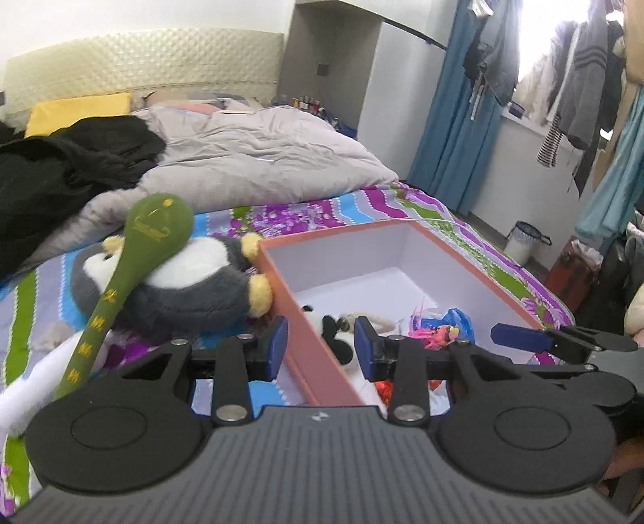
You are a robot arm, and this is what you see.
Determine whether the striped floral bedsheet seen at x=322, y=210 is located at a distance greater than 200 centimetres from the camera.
no
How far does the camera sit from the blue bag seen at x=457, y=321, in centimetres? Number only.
42.6
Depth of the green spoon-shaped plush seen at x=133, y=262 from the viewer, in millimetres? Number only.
338
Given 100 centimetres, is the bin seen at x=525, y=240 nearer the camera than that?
no
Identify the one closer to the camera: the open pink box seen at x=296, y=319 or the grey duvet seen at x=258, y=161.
open pink box
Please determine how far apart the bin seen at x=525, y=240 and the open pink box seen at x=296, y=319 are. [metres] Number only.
2.056
